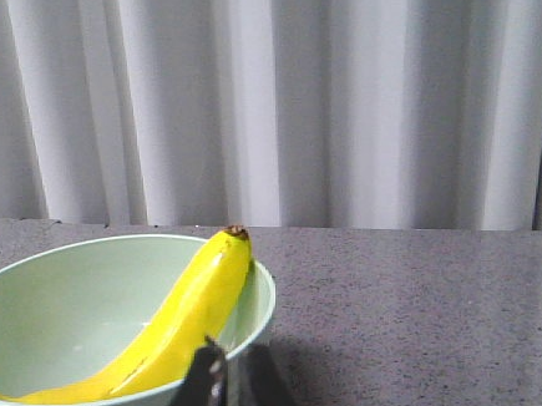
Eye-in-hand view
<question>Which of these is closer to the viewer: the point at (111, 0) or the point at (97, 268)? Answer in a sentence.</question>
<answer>Comparing the point at (111, 0) with the point at (97, 268), the nearer to the camera is the point at (97, 268).</answer>
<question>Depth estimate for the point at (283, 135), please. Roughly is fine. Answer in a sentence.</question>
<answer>The depth of the point at (283, 135) is 68 centimetres.</answer>
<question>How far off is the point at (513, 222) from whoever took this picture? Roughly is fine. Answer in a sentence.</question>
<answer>From the viewpoint of this photo, the point at (513, 222) is 67 centimetres away.</answer>
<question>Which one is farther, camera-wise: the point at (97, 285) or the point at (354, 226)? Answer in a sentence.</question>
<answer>Seen from the camera, of the point at (97, 285) and the point at (354, 226) the further one is the point at (354, 226).</answer>
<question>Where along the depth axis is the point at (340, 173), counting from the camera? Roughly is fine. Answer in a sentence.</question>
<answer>By my estimate, the point at (340, 173) is 71 centimetres from the camera.</answer>
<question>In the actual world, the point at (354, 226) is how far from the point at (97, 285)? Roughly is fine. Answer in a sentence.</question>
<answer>The actual distance between the point at (354, 226) and the point at (97, 285) is close to 36 centimetres.</answer>
